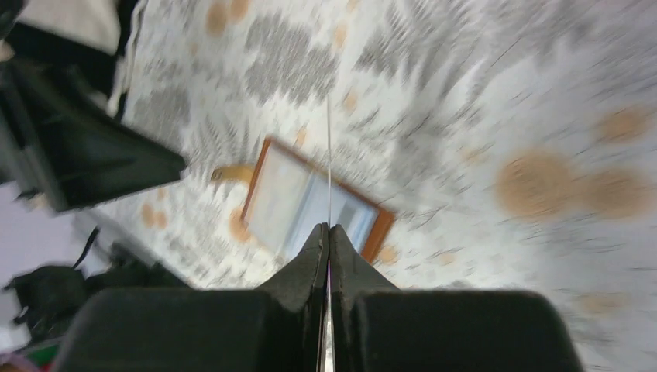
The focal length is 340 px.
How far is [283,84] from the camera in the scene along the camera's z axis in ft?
1.082

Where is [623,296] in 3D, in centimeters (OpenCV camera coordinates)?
(16.9, 6.2, 19.2)

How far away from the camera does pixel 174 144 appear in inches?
17.66

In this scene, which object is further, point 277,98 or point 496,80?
point 277,98

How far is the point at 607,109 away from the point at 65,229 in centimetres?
88.0

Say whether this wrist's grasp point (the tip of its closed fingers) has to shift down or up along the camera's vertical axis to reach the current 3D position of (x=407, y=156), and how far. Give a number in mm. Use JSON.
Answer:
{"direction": "up", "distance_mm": 44}

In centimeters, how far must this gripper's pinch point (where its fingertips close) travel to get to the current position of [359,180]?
14.3

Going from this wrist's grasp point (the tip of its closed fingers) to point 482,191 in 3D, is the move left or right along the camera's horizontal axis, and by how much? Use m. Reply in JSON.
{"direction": "right", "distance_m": 0.105}

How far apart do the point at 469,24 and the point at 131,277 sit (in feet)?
1.756

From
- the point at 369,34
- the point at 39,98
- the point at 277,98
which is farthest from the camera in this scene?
the point at 277,98

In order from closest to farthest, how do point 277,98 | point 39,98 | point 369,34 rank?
point 39,98 < point 369,34 < point 277,98

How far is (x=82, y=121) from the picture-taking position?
0.226m

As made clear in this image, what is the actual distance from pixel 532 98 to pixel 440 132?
0.061 meters

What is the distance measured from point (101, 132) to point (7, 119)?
0.161 feet

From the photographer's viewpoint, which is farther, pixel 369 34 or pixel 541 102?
pixel 369 34

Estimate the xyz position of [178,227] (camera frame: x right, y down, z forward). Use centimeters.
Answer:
(-21.0, 5.2, 45.9)

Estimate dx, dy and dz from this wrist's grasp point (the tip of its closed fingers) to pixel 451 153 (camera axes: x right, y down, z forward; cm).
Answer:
(8.7, -4.5, 9.2)

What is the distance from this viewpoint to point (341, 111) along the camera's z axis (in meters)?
0.294

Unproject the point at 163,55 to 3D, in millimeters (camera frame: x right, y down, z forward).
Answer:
(-229, -183, 451)

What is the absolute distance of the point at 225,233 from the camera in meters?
0.399

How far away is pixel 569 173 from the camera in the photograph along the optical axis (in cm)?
20.2

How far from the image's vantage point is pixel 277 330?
0.036 metres

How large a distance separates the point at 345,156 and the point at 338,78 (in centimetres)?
6.8

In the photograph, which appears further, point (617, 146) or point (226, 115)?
point (226, 115)

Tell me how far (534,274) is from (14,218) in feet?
2.716

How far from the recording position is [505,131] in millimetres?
220

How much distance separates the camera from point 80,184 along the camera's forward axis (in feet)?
0.778
